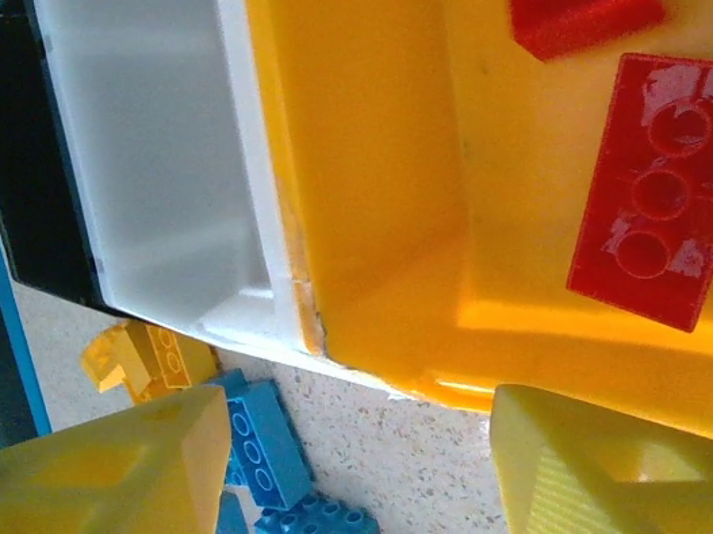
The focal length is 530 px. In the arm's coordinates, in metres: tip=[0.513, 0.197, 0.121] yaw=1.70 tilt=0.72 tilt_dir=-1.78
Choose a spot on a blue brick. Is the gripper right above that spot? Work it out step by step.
Blue brick: pixel (317, 514)
Where the gripper would land: (560, 263)
Gap right in the image ~ -0.109 m
Gap up in the image ~ -0.158 m
Image right, in the arm's axes = (cos(yaw), sin(yaw)) = (cos(1.70), sin(1.70)) = (-0.129, 0.992)
Image up, in the arm's axes = (-sin(yaw), cos(yaw)) = (-0.992, -0.129)
Move = gap right * image right + gap up * image up = -0.109 * (-0.129, 0.992) + (-0.158) * (-0.992, -0.129) = (0.171, -0.088) m
New position = tip + move = (0.513, 0.197) + (0.171, -0.088) = (0.684, 0.109) m
Distance to move = sqrt(0.171**2 + (-0.088)**2) = 0.192 m
Lined up (within 0.02 m)? 0.192 >= 0.02, so no
